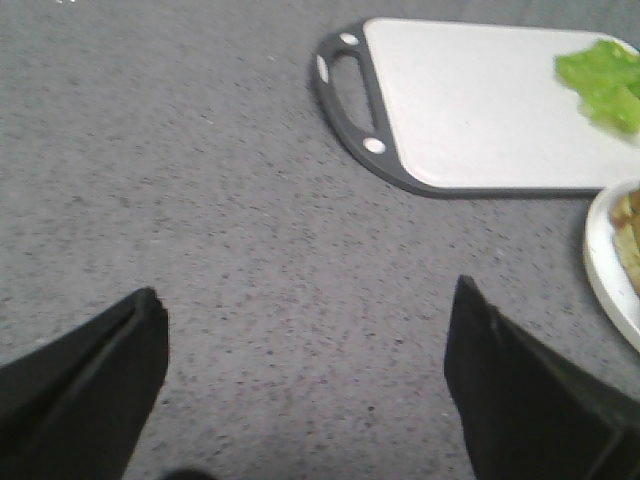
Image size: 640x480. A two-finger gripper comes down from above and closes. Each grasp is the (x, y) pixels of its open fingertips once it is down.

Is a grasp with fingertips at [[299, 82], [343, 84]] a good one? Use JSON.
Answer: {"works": true}

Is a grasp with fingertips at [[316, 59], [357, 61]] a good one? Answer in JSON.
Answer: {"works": false, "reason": "finger_hits_object"}

